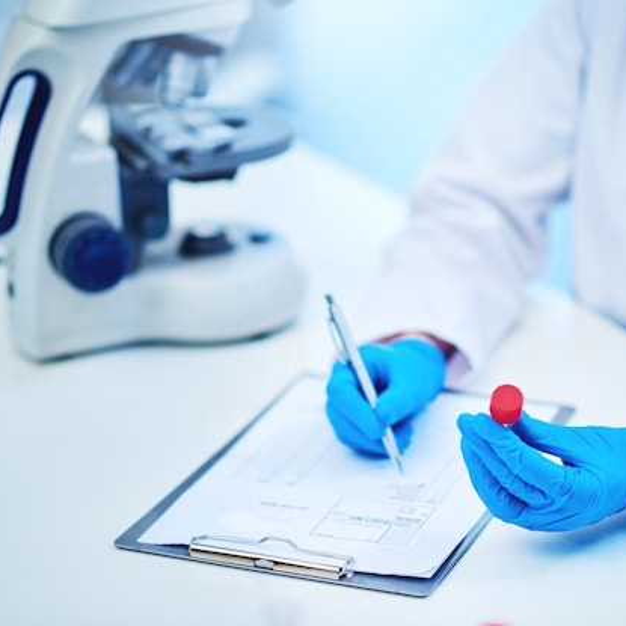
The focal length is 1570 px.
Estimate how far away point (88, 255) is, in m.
1.30
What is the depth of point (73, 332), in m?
1.35
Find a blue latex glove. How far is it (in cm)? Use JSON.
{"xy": [579, 474], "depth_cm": 104.2}
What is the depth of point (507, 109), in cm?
145.8
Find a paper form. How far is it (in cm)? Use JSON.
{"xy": [335, 489], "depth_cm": 112.7}
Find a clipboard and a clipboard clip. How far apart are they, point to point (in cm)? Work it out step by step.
Clipboard: pixel (287, 549), depth ≈ 104.9 cm
Clipboard clip: pixel (270, 557), depth ≈ 103.6 cm
Gap in the image plane ≈ 1.1 cm
Depth gap = 104.9 - 103.6 = 1.3 cm
Total distance = √(gap in the image plane² + depth gap²) = √(1.1² + 1.3²) = 1.7 cm
